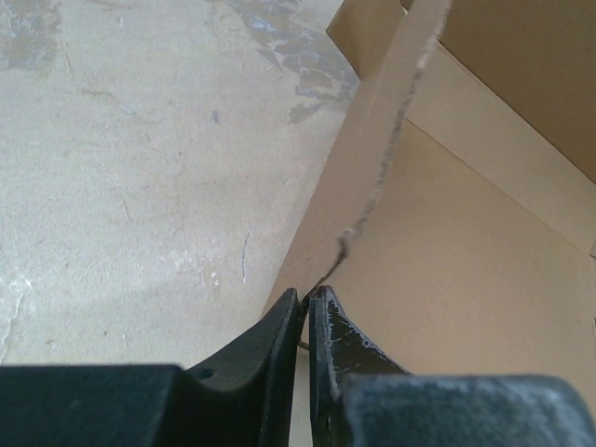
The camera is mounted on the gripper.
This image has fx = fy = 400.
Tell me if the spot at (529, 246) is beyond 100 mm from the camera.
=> yes
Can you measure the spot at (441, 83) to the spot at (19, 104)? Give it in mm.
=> 255 mm
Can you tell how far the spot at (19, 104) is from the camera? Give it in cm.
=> 23.0 cm
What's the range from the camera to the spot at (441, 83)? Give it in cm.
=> 26.6 cm
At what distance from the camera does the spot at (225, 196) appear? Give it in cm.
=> 24.6 cm
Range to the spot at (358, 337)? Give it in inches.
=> 3.9 in
